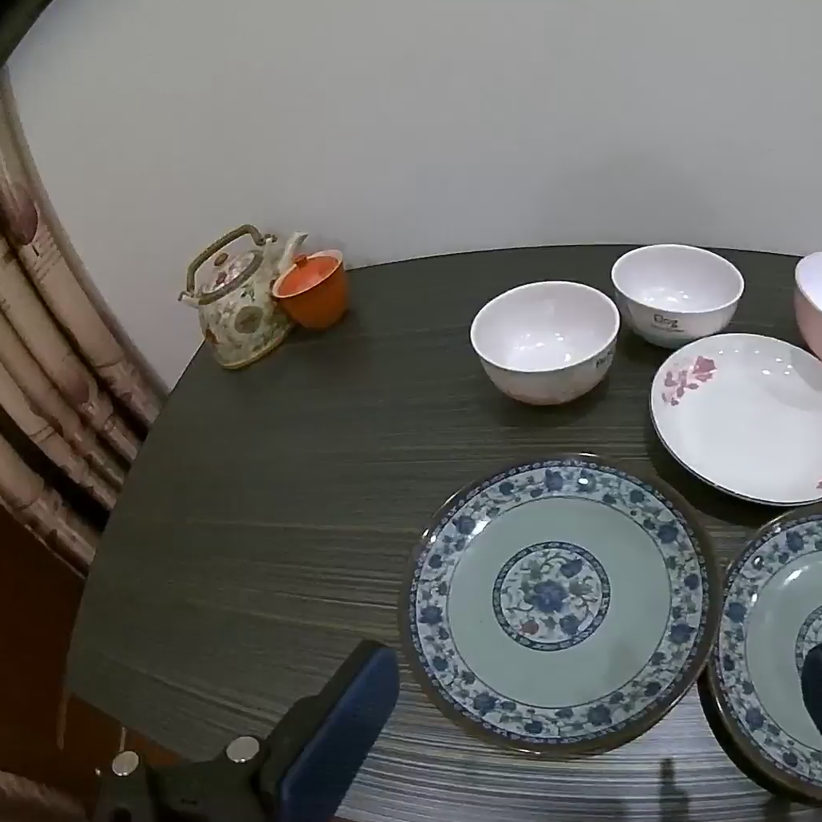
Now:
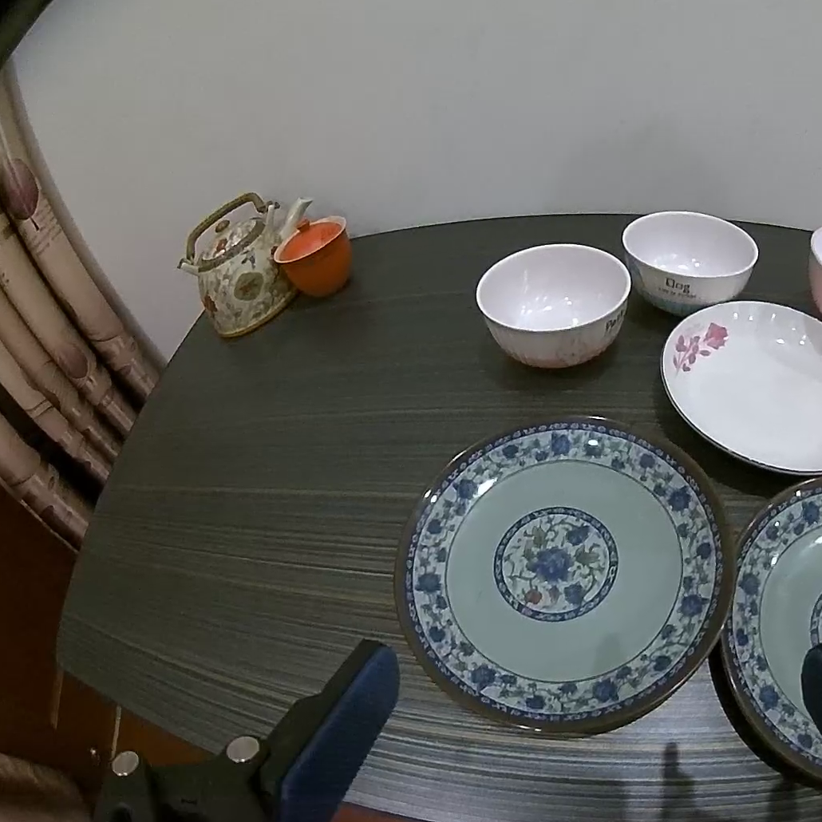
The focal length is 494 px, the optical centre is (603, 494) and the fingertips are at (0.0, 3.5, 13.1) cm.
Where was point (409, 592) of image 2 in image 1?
[413, 624]
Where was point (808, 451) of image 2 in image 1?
[792, 480]
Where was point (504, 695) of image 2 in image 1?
[504, 720]
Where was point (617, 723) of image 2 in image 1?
[611, 745]
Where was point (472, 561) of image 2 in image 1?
[471, 594]
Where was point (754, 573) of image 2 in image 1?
[740, 601]
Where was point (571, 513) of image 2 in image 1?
[564, 547]
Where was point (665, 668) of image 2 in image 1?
[655, 693]
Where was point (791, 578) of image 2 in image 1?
[776, 605]
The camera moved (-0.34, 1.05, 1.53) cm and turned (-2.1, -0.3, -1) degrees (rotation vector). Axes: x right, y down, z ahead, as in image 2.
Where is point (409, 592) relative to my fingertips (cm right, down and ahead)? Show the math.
In image 1: (413, 624)
Lens distortion: too large to triangulate
Depth by eye ≈ 26.5 cm
Right of the camera ≈ -11.2 cm
Down from the camera ≈ 5.6 cm
Offset = (right, down, depth) − fingertips = (-11.2, 5.6, 26.5) − (0.0, 3.5, 13.1) = (-11.2, 2.1, 13.4) cm
Would closing now pinch that exact spot? no
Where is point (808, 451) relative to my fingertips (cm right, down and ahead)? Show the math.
In image 1: (792, 480)
Lens distortion: too large to triangulate
Depth by eye ≈ 32.4 cm
Right of the camera ≈ 14.3 cm
Down from the camera ≈ -3.0 cm
Offset = (right, down, depth) − fingertips = (14.3, -3.0, 32.4) − (0.0, 3.5, 13.1) = (14.3, -6.5, 19.3) cm
Would closing now pinch that exact spot? no
